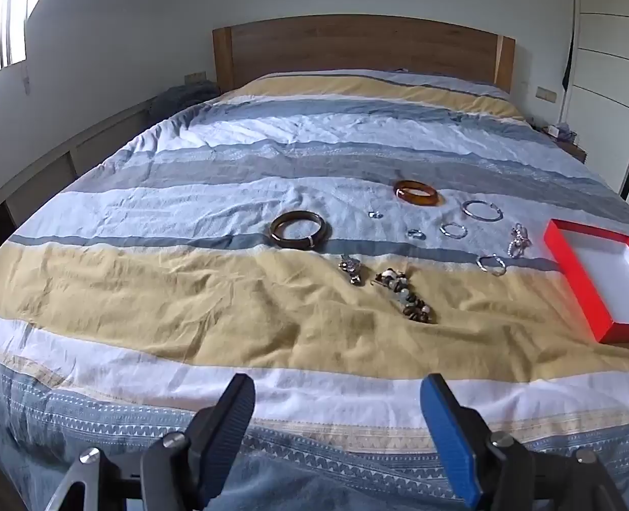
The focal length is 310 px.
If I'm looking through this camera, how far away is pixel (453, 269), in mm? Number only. 342
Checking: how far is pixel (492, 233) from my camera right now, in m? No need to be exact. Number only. 0.40
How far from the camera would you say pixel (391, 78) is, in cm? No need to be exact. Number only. 139
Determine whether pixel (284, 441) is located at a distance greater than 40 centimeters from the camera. no
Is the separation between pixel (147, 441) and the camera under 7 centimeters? no
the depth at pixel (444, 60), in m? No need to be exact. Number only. 1.50
